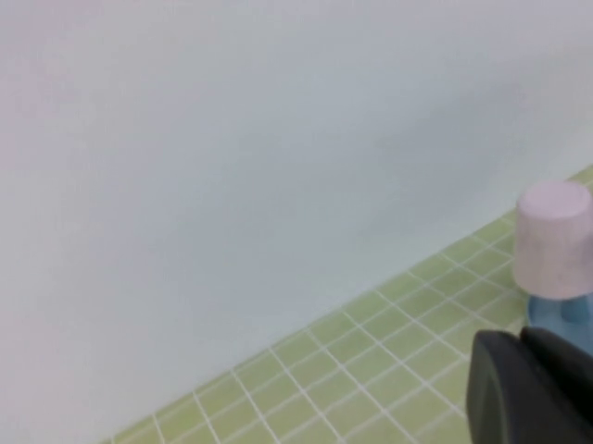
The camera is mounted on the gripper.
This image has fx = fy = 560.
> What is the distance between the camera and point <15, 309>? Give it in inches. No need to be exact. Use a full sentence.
The distance between the lens and point <15, 309> is 19in.
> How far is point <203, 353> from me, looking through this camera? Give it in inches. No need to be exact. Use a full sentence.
Point <203, 353> has a depth from the camera of 23in.
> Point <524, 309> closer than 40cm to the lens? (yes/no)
no
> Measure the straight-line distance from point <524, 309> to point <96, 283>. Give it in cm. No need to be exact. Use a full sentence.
Taking depth into account, point <524, 309> and point <96, 283> are 40cm apart.
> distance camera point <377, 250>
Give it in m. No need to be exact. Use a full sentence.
From the lens, point <377, 250> is about 0.65m away.
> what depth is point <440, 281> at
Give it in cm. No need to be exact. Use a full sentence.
Point <440, 281> appears at a camera distance of 63cm.
